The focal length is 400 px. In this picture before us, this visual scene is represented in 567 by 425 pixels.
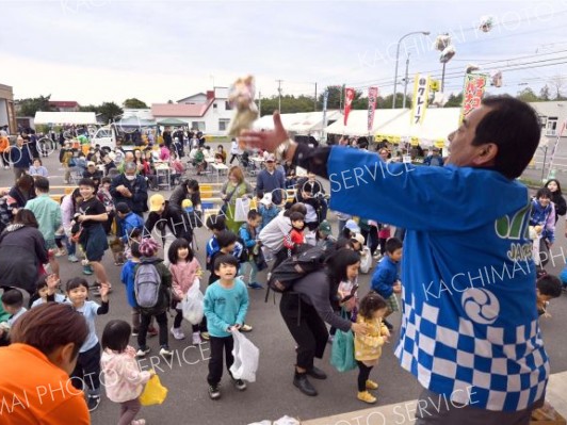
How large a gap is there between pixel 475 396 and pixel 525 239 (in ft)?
1.89

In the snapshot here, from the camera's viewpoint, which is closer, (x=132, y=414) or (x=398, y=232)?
(x=132, y=414)

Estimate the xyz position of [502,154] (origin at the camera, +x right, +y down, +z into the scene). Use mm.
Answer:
(695, -183, 1296)

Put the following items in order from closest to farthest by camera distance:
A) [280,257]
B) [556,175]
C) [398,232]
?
[280,257]
[398,232]
[556,175]

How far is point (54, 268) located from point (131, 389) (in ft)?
12.0

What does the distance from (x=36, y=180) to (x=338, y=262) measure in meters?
4.94

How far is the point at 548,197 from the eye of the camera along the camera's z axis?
691cm

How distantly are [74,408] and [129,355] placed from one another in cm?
183

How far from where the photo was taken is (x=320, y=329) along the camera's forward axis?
4081 mm

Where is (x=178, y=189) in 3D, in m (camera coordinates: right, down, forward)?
(-1.81, -0.40, 6.92)

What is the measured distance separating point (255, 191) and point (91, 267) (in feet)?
12.3

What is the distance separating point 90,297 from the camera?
19.5 feet

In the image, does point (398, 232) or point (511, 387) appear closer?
point (511, 387)

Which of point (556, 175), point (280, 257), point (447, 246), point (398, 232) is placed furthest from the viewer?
point (556, 175)

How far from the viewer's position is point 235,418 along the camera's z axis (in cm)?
363

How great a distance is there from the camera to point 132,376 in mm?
3177

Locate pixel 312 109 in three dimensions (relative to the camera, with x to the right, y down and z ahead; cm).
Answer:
(305, -1081, 4234)

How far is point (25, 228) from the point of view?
4.76m

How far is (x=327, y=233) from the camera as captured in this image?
711 cm

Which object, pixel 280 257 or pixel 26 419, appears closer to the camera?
pixel 26 419

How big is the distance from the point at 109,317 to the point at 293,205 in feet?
10.7

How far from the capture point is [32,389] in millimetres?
1397

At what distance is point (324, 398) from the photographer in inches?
154
